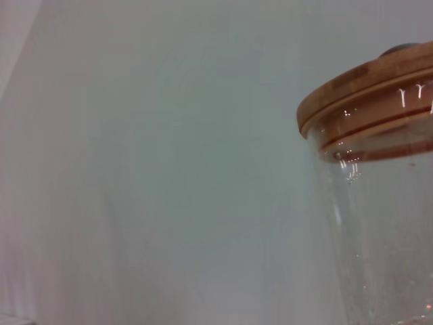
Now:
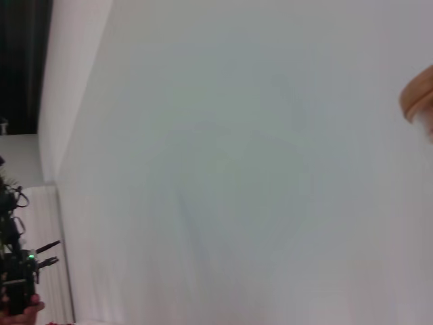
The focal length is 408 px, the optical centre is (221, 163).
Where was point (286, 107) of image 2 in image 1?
[209, 112]
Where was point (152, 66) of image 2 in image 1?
[83, 54]
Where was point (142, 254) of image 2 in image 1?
[56, 250]
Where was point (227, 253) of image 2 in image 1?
[142, 253]
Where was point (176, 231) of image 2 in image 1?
[93, 228]
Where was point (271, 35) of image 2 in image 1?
[201, 38]
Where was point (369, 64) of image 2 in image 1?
[286, 78]
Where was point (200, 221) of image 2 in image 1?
[118, 219]
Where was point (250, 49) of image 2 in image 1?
[180, 48]
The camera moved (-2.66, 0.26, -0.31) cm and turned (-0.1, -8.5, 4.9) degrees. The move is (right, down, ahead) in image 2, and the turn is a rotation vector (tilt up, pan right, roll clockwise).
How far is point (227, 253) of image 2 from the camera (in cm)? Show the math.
Match in image 1: (142, 253)
Lens distortion: small
With the camera's turn undone = (142, 253) rotated by (0.1, 8.5, -4.9) degrees = (211, 255)
Shift in x = 211 - 227 = -16 px
Pixels from centre = 211 - 221 = -10 px
Depth = (focal length · move right - pixels from centre · move ahead) / shift = (408 · (-2.66) - (-10) · (-0.31)) / (-16) = (-1085.28 - 3.1) / (-16) = -1088.38 / (-16) = 68.0 cm
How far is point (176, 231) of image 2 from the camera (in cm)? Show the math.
Match in image 1: (93, 228)
Lens distortion: small
With the camera's turn undone = (93, 228) rotated by (0.1, 8.5, -4.9) degrees = (163, 233)
Shift in x = 163 - 176 = -13 px
Pixels from centre = 163 - 221 = -58 px
Depth = (focal length · move right - pixels from centre · move ahead) / shift = (408 · (-2.66) - (-58) · (-0.31)) / (-13) = (-1085.28 - 17.98) / (-13) = -1103.26 / (-13) = 84.9 cm
